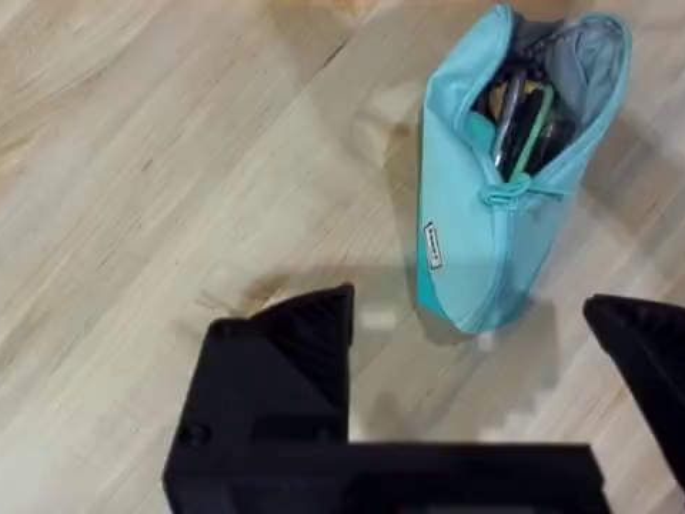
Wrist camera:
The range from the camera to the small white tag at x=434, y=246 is 0.362 m.
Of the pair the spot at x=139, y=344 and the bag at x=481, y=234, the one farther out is the spot at x=139, y=344.
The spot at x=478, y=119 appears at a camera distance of 0.382 m.
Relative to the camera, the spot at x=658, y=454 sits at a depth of 0.380 m.
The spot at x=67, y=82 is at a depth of 0.437 m.
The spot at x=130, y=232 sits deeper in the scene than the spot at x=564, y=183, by 0.089 m.
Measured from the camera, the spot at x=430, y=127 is 0.354 m away.
